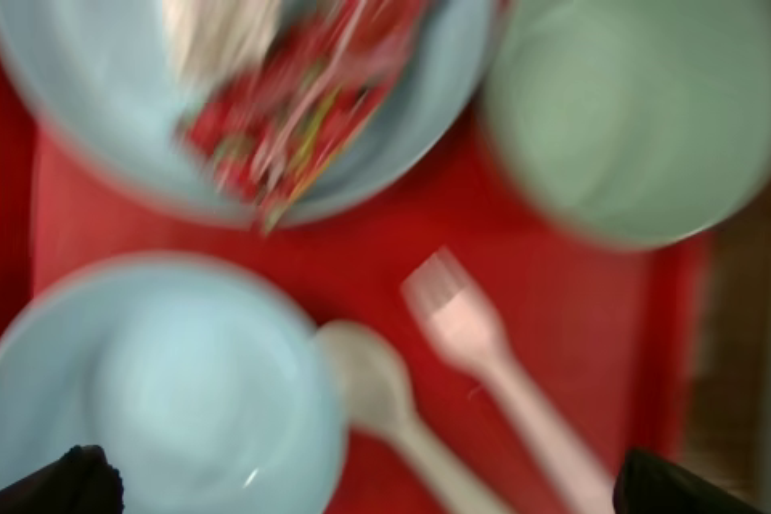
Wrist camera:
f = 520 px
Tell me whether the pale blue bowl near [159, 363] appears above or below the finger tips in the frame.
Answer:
above
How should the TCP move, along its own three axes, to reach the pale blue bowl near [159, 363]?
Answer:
left 8.6 centimetres / down 5.0 centimetres / forward 10.8 centimetres
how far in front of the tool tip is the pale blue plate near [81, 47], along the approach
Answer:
14.9 centimetres
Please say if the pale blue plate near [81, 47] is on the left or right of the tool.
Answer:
left
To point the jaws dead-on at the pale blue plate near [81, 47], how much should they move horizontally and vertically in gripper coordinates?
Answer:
left 11.1 centimetres / up 6.9 centimetres
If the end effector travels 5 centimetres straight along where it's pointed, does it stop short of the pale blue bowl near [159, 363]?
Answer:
yes
